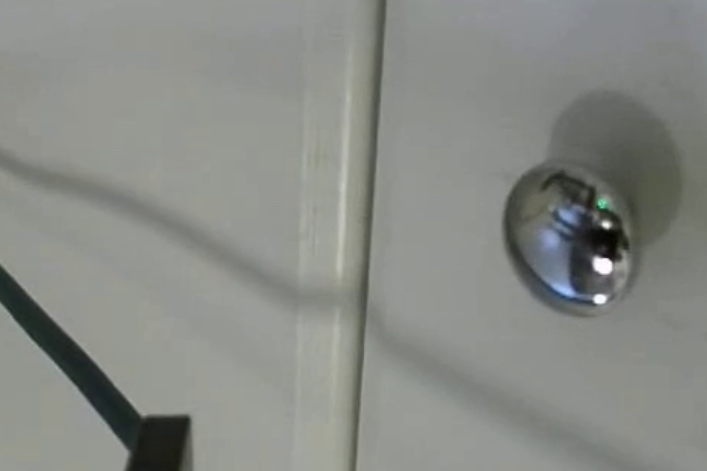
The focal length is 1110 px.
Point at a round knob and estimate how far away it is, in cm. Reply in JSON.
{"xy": [570, 239], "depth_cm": 22.3}
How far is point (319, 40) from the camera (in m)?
0.269
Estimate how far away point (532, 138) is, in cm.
23.6
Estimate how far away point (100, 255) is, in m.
0.385
